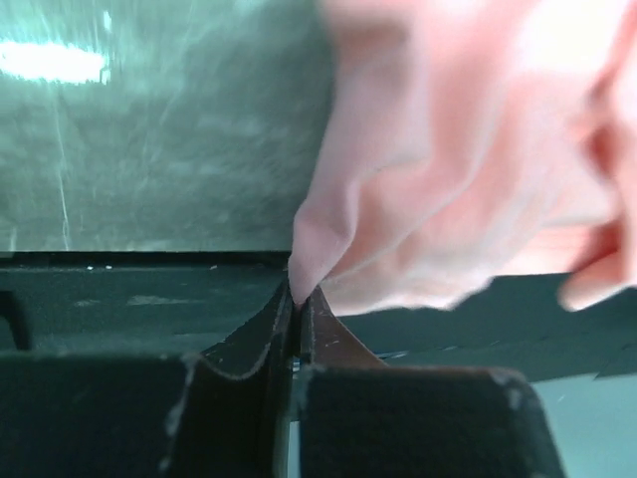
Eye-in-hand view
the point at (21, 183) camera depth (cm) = 13
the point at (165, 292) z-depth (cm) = 17
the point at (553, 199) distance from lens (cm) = 18
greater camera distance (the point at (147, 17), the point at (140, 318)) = point at (140, 318)
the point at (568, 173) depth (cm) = 18
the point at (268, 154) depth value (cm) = 15
